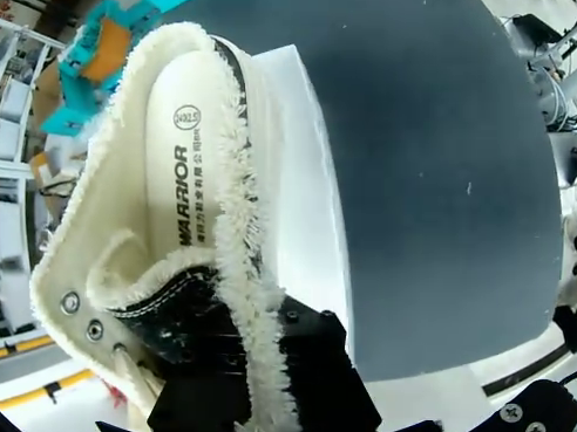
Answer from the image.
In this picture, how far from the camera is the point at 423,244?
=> Roughly 0.277 m from the viewpoint.
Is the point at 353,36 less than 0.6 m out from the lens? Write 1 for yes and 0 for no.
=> 1
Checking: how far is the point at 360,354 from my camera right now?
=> Roughly 0.295 m from the viewpoint.
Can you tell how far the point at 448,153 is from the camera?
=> Estimated at 0.265 m.
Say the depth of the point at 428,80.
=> The camera is 0.266 m from the point at 428,80.
